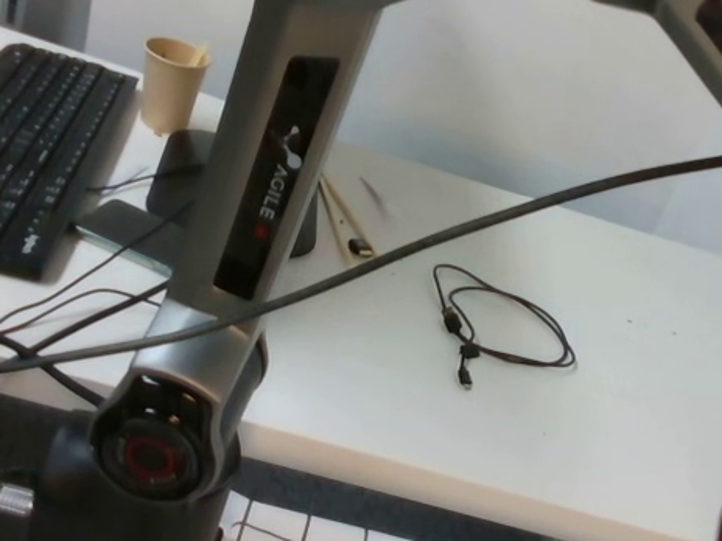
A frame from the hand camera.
camera range to the surface at (640, 210) ... 129 cm
the surface at (548, 411) depth ... 81 cm
shallower of the surface at (406, 446) and the surface at (672, 420) ... The surface at (406, 446)
distance between the surface at (672, 420) and the surface at (106, 151) ... 60 cm
